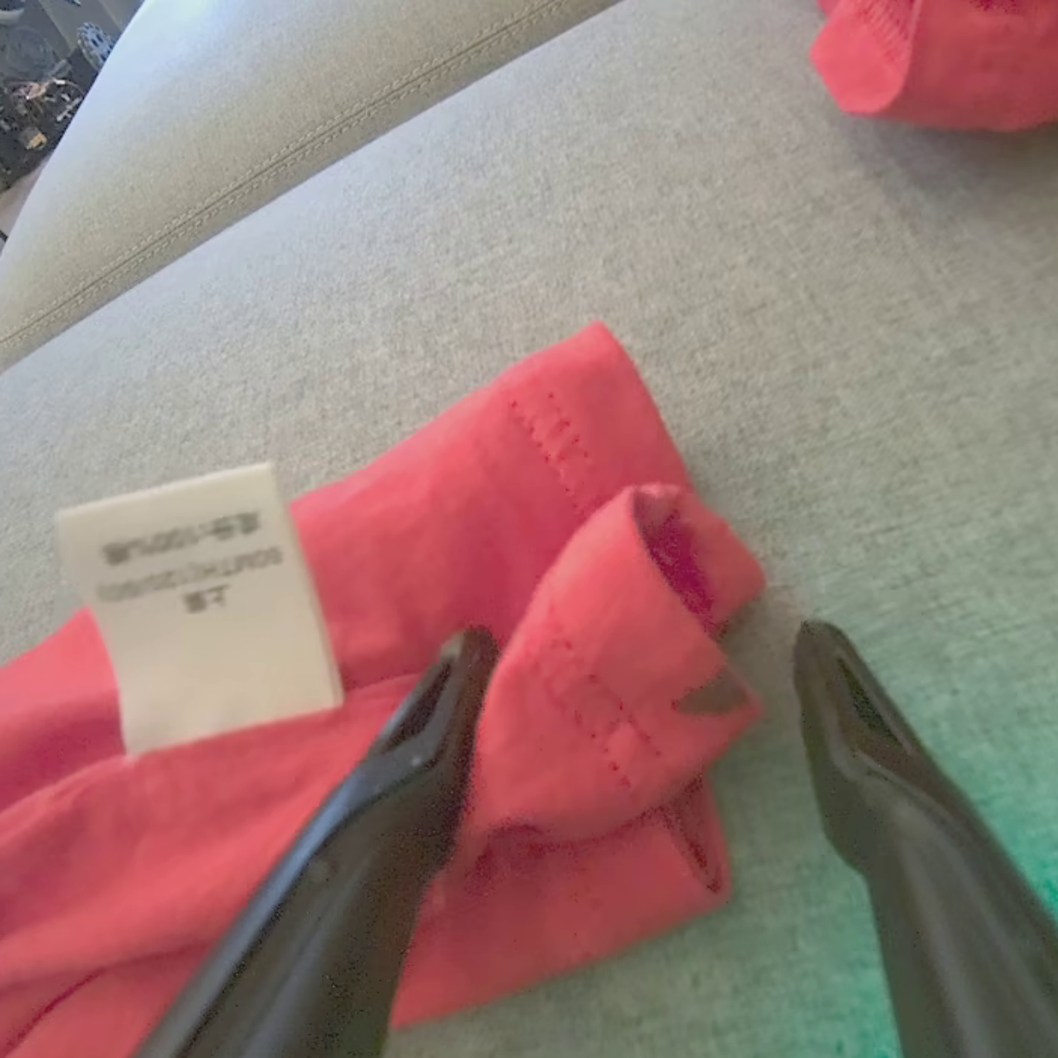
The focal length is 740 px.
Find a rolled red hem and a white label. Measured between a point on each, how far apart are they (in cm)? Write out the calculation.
Rolled red hem: pixel (634, 667), depth ≈ 8.4 cm
White label: pixel (194, 607), depth ≈ 9.3 cm
Offset in the image plane ≈ 5.6 cm
Depth offset = 9.3 − 8.4 = 0.9 cm
Distance = √(offset in the image plane² + depth offset²) = √(5.6² + 0.9²) = 5.7 cm
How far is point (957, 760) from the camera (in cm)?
8.9
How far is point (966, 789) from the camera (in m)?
0.087
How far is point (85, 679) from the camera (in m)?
0.115
